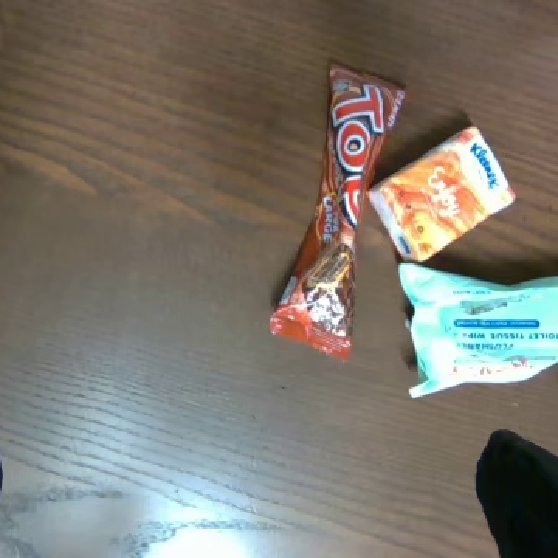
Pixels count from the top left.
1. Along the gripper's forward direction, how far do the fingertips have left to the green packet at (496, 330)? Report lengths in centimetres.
17.7
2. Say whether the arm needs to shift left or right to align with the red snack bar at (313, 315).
right
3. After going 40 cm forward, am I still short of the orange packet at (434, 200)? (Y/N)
N
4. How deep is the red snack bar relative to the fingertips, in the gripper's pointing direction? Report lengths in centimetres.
19.0
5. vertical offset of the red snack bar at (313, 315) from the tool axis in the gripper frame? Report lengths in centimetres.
down 7.9
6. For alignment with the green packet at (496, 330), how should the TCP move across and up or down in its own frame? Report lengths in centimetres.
right 15.0, down 8.1
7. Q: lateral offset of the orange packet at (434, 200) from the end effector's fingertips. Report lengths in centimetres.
right 11.8
